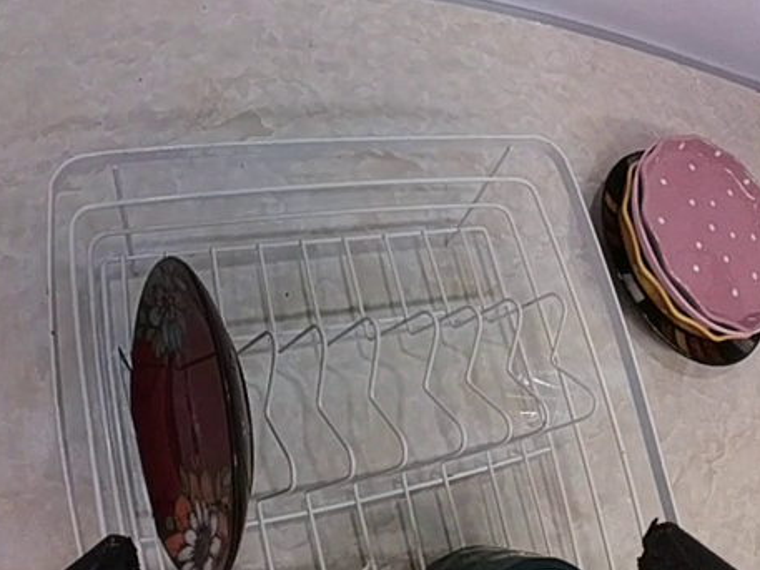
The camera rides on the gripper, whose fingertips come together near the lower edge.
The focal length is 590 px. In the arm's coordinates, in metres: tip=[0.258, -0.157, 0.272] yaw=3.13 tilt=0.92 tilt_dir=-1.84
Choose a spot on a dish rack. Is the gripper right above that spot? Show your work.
Dish rack: pixel (411, 289)
Going straight down, the gripper lands at: (247, 538)
Offset right in the picture ~ 0.108 m
Offset up in the picture ~ 0.175 m
Picture right, in the arm's axes = (cos(yaw), sin(yaw)) = (cos(3.13), sin(3.13)) = (-1.000, 0.012)
Picture up, in the arm's axes = (-sin(yaw), cos(yaw)) = (-0.012, -1.000)
Move = offset right * picture right + offset up * picture up = 0.108 * (-1.000, 0.012) + 0.175 * (-0.012, -1.000) = (-0.110, -0.174) m
Target = tip + move = (0.258, -0.157) + (-0.110, -0.174) = (0.148, -0.331) m
Length of the move = sqrt((-0.110)**2 + (-0.174)**2) = 0.206 m
Lined up (within 0.02 m)? 0.206 >= 0.02, so no
